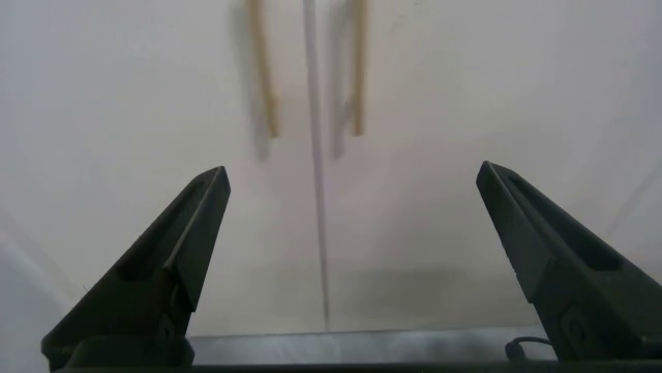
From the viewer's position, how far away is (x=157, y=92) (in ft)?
1.004

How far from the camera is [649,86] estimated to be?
1.067 feet

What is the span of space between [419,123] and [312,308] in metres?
0.400

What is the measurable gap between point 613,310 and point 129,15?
13.08 inches

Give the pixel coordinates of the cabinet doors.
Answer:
(155, 207)

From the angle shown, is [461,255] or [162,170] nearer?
[162,170]

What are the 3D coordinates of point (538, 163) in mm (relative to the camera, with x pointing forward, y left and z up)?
(387, -244, 33)

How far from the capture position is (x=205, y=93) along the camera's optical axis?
1.015ft

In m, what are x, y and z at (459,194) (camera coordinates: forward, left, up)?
(0.417, -0.162, -0.004)

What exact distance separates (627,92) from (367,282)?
40.8 cm

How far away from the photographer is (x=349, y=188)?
40.1 cm

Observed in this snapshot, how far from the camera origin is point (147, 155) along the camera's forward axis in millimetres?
354

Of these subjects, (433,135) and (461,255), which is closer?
(433,135)

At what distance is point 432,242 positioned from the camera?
482 millimetres

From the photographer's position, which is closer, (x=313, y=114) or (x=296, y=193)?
(x=313, y=114)

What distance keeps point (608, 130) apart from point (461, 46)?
212mm

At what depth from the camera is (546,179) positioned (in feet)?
1.335

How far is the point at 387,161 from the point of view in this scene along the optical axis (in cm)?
37.5
